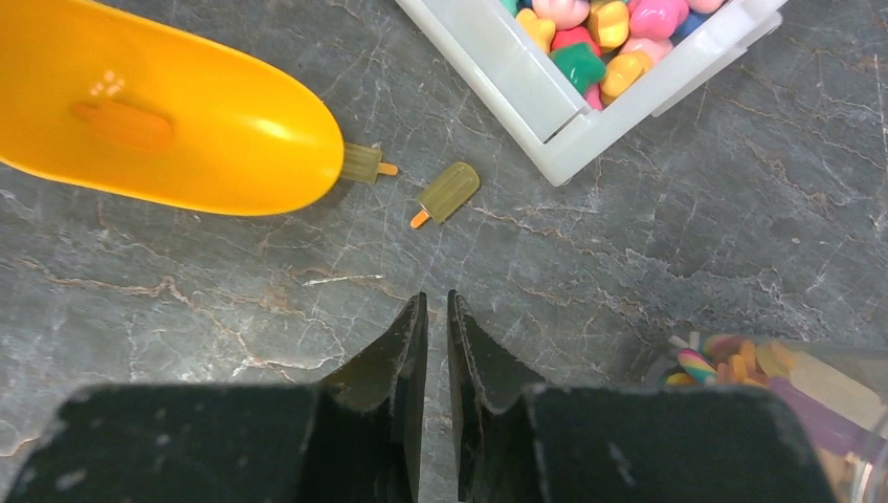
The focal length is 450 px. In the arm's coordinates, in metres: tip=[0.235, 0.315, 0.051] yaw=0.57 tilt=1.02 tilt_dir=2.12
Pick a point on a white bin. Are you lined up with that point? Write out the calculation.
White bin: at (503, 79)
Spot straight below the gripper: (433, 306)
Offset right in the picture ≈ 0.024 m
Offset up in the picture ≈ 0.081 m
Picture right, in the arm's axes = (cos(yaw), sin(yaw)) = (cos(0.57), sin(0.57)) = (0.842, 0.540)
Picture up, in the arm's axes = (-sin(yaw), cos(yaw)) = (-0.540, 0.842)
Move = offset right * picture right + offset up * picture up = 0.024 * (0.842, 0.540) + 0.081 * (-0.540, 0.842) = (-0.024, 0.081) m
New position = tip + move = (0.235, 0.315) + (-0.024, 0.081) = (0.211, 0.396) m
Length of the move = sqrt((-0.024)^2 + 0.081^2) = 0.084 m
Lined up (within 0.02 m)? 0.084 >= 0.02, so no
